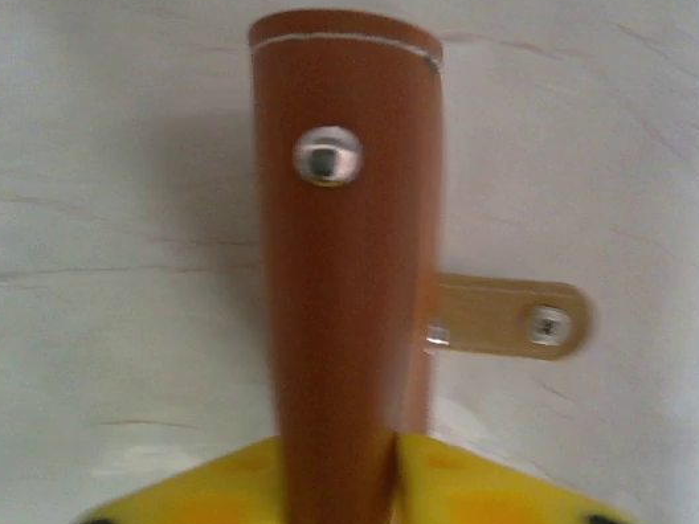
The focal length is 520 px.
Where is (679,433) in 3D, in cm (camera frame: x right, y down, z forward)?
(13.1, 6.8, 20.6)

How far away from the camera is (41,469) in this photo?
104 mm

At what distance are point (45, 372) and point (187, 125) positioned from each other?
58 millimetres

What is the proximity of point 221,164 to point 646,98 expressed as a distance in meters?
0.140

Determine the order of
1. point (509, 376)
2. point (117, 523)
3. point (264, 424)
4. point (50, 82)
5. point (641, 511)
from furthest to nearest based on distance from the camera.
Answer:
point (641, 511) → point (509, 376) → point (264, 424) → point (50, 82) → point (117, 523)

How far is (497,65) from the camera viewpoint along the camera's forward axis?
141 millimetres

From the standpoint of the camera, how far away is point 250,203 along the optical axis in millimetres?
116

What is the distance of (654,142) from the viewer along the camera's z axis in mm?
175

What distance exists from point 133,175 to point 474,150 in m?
0.087

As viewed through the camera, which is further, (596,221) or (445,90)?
(596,221)

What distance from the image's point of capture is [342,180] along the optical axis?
2.94 inches

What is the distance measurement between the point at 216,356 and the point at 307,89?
0.221ft

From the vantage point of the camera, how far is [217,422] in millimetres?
119

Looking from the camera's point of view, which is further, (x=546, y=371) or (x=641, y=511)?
(x=641, y=511)

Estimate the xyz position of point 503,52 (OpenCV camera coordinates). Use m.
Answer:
(0.041, -0.057, 0.141)

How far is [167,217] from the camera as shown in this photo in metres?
0.108

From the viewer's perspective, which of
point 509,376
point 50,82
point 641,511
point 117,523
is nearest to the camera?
point 117,523

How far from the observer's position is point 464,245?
0.144 metres

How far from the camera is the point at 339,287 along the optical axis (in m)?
0.076

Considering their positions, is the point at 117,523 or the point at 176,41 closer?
the point at 117,523

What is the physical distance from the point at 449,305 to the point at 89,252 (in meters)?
0.080

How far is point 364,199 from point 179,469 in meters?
0.080

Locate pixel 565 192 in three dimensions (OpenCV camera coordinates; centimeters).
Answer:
(6.6, -2.1, 15.9)
